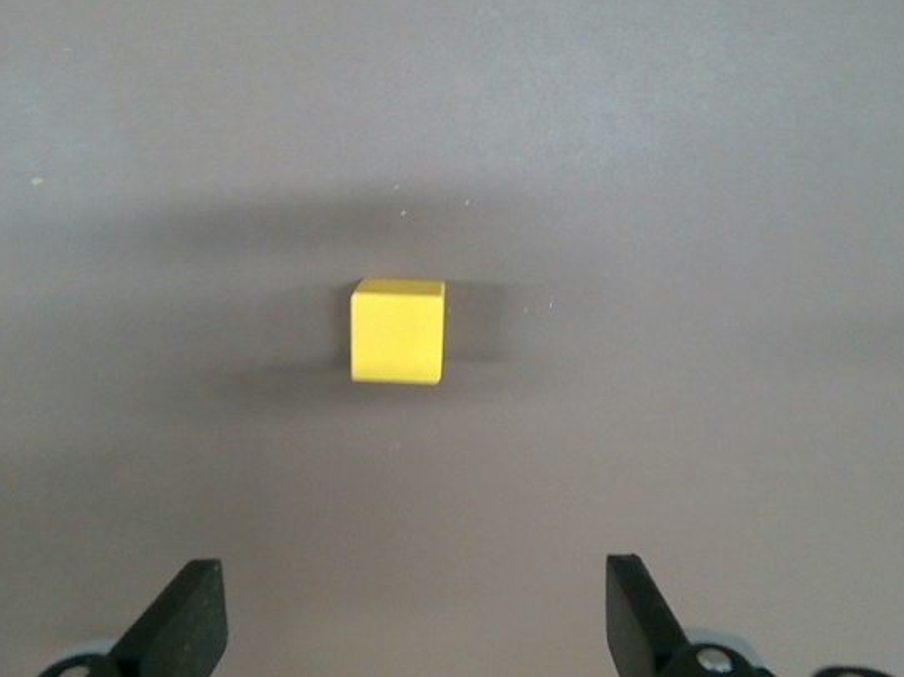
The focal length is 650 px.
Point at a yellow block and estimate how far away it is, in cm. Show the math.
Location: (396, 314)
Opposite edges: (394, 383), (398, 281)
Apparent size = √((398 − 394)² + (383 − 281)²) = 102 px
True size ≈ 5.9 cm
Distance from the camera = focal length × true size ÷ apparent size = 650 × 5.9 ÷ 102 = 37.6 cm
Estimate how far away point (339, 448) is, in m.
0.431
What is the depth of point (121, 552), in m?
0.451
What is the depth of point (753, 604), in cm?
46.2
